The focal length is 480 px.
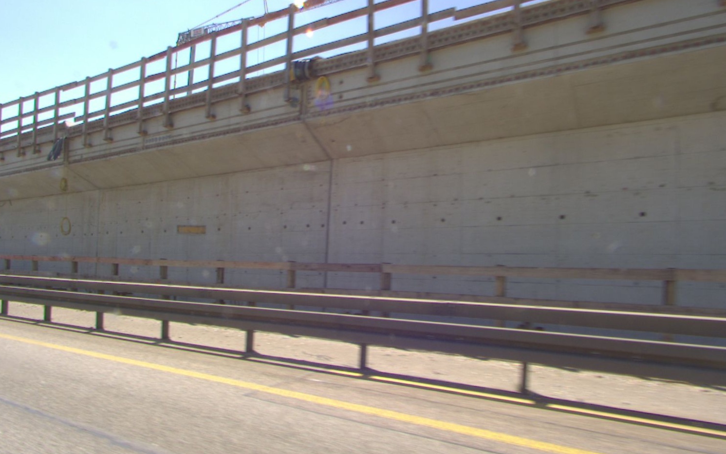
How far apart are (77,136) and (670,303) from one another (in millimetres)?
15828

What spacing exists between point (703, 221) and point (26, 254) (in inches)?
848

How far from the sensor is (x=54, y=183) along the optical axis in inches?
654

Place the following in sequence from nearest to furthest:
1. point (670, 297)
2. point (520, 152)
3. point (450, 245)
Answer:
point (670, 297) < point (520, 152) < point (450, 245)

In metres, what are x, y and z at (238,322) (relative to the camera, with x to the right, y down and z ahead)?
(-1.78, 1.31, 6.75)

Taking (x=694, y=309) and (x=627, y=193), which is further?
(x=627, y=193)

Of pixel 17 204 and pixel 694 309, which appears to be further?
pixel 17 204

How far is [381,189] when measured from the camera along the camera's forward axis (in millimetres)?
10299

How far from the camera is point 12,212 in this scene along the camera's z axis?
1925cm

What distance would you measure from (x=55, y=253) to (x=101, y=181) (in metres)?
4.19

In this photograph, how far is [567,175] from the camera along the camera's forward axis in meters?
8.43

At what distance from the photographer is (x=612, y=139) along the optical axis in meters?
8.10

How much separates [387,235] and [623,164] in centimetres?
451

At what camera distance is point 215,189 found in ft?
43.0

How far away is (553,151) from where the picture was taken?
858 centimetres

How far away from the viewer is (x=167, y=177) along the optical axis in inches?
548

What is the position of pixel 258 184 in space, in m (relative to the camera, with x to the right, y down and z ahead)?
(-2.67, -1.04, 12.23)

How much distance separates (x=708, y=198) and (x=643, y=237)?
39.9 inches

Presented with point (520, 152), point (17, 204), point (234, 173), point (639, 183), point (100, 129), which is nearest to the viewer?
point (639, 183)

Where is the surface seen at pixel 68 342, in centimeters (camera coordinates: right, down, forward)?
(-483, 181, 767)

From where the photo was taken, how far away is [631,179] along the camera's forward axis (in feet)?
26.0

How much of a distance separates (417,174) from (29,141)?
1439cm

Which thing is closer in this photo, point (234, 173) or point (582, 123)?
point (582, 123)
